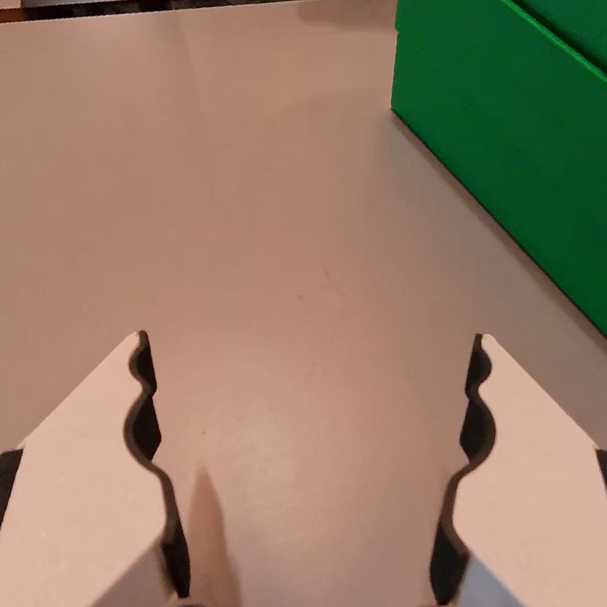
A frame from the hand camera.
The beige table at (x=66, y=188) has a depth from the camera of 304mm.
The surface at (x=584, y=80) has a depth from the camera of 207mm.
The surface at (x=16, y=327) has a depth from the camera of 243mm.
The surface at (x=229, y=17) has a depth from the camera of 425mm.
